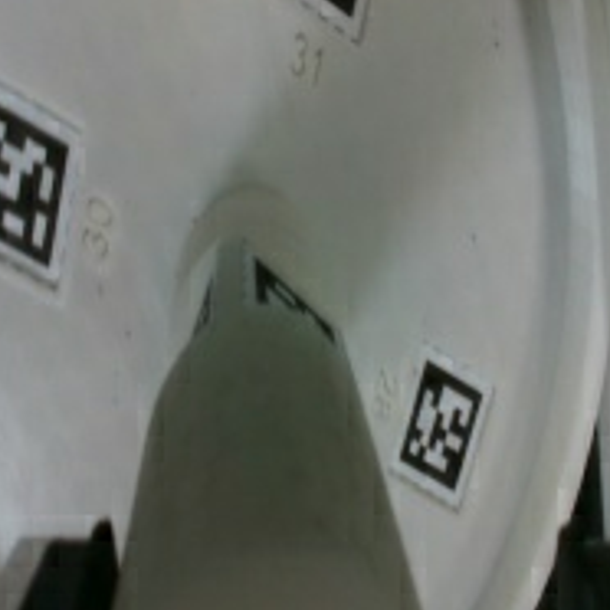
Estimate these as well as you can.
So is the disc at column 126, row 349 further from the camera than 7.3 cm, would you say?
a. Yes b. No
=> a
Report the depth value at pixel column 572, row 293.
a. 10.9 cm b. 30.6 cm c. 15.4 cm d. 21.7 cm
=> c
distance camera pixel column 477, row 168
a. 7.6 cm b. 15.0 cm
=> b
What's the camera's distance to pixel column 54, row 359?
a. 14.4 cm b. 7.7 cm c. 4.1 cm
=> a
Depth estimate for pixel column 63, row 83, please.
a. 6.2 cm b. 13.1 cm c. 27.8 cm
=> b
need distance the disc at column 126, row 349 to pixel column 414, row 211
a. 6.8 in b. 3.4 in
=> b
